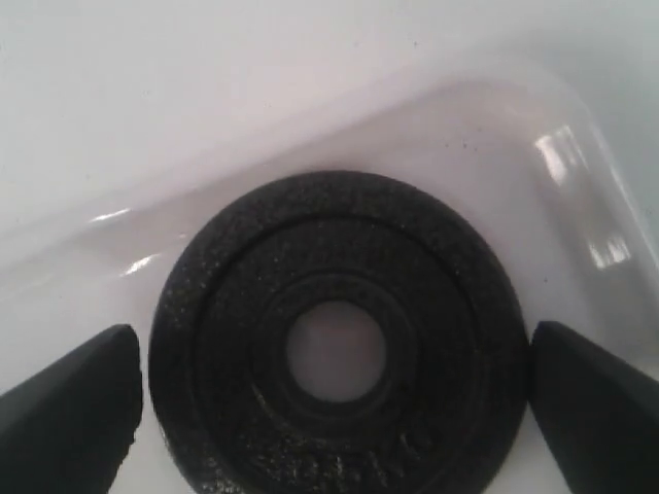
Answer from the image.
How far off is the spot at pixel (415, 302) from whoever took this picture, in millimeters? 121 mm
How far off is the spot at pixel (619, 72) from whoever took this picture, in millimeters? 145 mm
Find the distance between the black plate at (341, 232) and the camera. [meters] 0.123 m
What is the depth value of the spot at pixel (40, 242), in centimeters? 15.0 cm
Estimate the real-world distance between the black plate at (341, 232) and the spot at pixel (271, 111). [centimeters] 4.8 cm
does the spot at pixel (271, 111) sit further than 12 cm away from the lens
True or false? True
